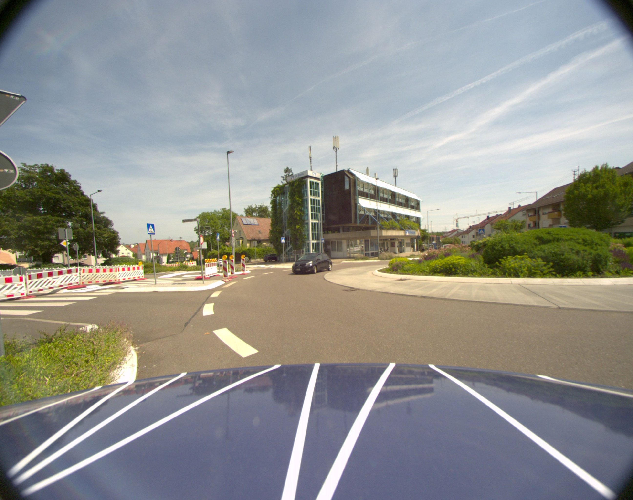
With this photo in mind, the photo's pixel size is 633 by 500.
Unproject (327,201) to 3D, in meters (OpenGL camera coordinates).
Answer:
(1.58, 8.33, -36.32)

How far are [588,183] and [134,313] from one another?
4178 cm

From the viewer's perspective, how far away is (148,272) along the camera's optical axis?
18628 mm

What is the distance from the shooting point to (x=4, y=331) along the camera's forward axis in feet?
17.4

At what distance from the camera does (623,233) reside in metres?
28.7

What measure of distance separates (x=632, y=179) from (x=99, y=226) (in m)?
66.4

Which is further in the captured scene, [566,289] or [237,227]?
[237,227]

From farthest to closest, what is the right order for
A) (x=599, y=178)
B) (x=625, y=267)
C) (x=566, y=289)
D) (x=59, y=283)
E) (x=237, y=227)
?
(x=237, y=227) > (x=599, y=178) > (x=59, y=283) > (x=625, y=267) > (x=566, y=289)

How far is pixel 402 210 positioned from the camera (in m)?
45.9

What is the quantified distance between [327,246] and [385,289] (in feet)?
94.6

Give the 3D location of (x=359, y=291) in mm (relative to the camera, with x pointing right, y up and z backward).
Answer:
(1563, -1450, -8353)

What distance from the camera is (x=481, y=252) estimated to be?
37.3 feet

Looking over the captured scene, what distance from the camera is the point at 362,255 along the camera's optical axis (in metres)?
28.5

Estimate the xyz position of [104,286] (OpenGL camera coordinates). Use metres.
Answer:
(-13.40, -2.11, -13.96)

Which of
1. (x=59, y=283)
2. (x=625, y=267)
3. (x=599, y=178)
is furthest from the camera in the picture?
(x=599, y=178)

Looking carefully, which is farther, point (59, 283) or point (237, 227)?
point (237, 227)

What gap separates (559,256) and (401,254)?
87.9 ft

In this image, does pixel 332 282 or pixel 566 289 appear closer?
pixel 566 289

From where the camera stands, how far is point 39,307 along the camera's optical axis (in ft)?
27.8

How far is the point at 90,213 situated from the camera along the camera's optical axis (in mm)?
28919

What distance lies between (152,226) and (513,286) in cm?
1631

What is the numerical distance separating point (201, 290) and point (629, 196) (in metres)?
40.8

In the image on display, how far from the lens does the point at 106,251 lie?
1256 inches
